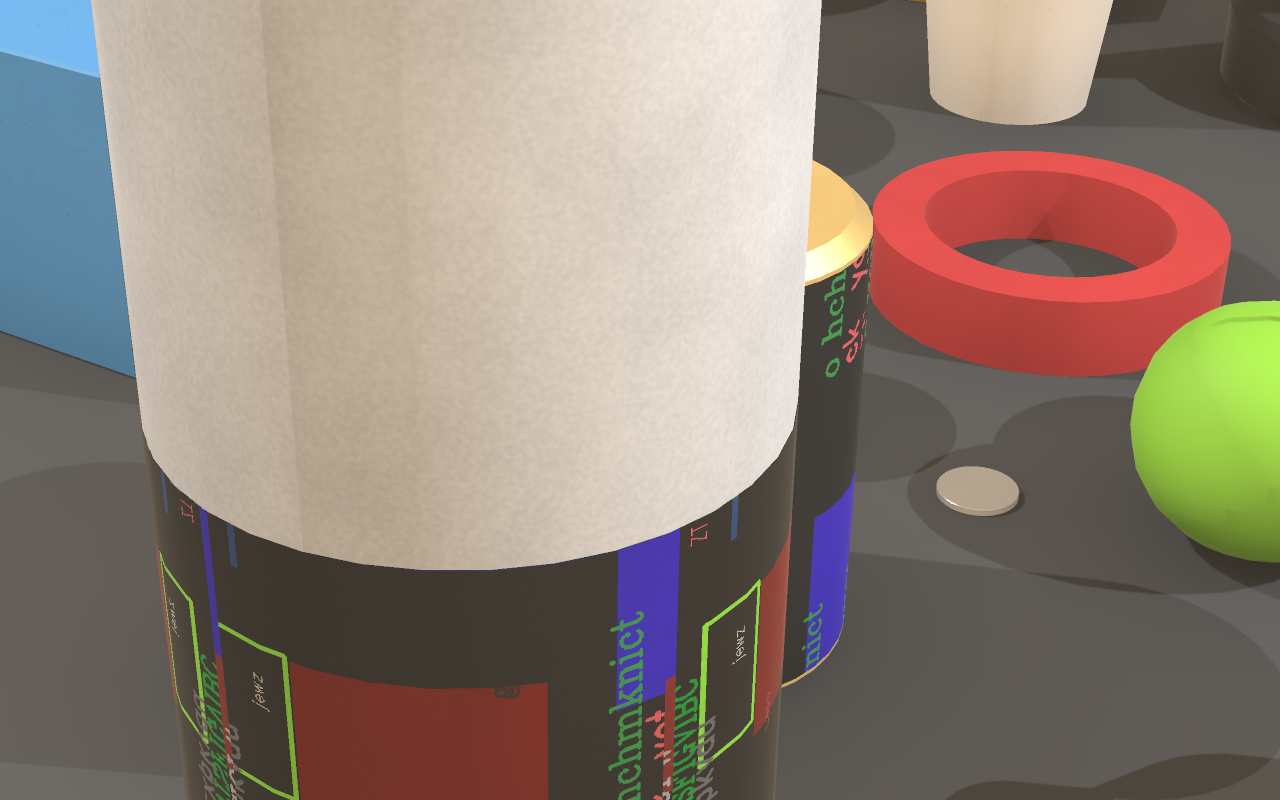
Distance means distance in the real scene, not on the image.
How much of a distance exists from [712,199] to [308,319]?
0.047m

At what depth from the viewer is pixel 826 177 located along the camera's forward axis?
460 millimetres

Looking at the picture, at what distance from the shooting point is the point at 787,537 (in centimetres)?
28.8

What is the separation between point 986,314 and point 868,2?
12.27 inches

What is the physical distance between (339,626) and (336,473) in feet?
0.072

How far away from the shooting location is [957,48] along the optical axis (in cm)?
76.6

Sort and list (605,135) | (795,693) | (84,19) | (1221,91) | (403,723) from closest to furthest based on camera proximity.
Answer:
(605,135), (403,723), (795,693), (84,19), (1221,91)

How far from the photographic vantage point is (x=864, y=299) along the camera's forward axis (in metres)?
0.447

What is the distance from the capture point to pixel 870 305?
2.123 feet

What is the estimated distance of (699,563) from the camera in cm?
26.3

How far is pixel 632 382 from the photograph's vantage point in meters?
0.243

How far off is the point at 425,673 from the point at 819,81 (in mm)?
579

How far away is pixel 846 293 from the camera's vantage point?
1.432 feet

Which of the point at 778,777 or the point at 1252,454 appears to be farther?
the point at 1252,454

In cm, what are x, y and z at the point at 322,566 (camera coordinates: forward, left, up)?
(25.2, 3.8, -2.0)

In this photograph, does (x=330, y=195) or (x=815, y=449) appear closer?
(x=330, y=195)

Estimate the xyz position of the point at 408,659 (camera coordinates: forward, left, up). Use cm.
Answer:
(25.6, 2.8, -3.1)

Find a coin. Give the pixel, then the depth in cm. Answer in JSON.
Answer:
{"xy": [977, 491], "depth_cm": 55.2}
